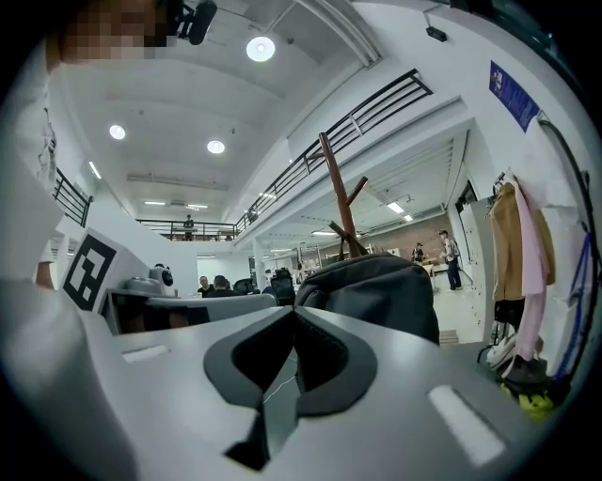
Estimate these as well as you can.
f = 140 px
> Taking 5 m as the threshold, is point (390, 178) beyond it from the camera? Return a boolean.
false
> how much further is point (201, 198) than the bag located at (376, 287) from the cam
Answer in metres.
About 7.09 m further away.
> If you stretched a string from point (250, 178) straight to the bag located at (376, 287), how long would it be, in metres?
Best guess: 5.95 m.
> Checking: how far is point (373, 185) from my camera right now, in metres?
Its depth is about 2.74 m.
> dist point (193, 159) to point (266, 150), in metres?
roughly 3.37 m
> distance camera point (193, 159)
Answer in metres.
Looks like 4.66 m.
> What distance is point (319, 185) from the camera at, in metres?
The camera is 2.46 m from point (319, 185).
